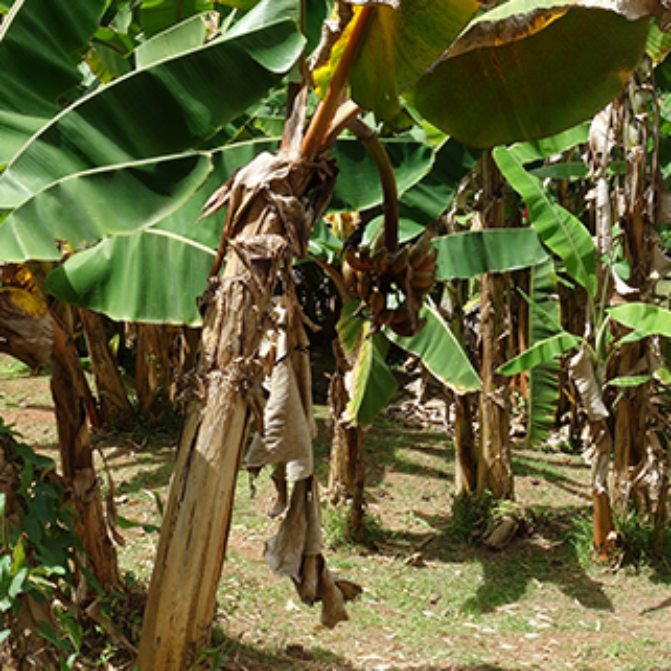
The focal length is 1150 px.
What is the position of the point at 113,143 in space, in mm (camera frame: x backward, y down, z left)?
(-3204, -534, 613)

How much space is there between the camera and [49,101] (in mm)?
3345

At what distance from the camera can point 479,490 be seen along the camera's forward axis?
675 centimetres

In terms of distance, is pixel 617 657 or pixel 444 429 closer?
pixel 617 657

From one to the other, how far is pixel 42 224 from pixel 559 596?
404 centimetres

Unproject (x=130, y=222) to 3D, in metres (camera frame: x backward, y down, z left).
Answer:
(-3.16, -0.31, 0.56)

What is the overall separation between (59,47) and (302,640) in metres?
2.99

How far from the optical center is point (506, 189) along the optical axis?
7.29 meters

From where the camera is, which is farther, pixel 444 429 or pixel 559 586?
pixel 444 429

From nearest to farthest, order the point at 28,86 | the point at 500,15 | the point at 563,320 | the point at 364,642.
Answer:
the point at 500,15 < the point at 28,86 < the point at 364,642 < the point at 563,320

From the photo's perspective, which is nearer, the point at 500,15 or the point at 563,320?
the point at 500,15

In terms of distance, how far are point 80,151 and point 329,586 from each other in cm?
154

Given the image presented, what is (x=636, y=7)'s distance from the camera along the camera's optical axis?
8.65ft

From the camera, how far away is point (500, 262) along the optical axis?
5.53 metres

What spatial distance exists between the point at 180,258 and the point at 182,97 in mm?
529

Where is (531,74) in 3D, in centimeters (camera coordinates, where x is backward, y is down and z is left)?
(-299, -69, -52)

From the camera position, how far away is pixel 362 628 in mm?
5489

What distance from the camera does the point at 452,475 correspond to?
309 inches

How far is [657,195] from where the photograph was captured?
579cm

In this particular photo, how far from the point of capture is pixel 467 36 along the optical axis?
9.26 feet

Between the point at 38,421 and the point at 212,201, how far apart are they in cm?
517

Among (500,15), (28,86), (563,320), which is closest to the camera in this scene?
(500,15)

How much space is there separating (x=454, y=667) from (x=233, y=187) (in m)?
2.84
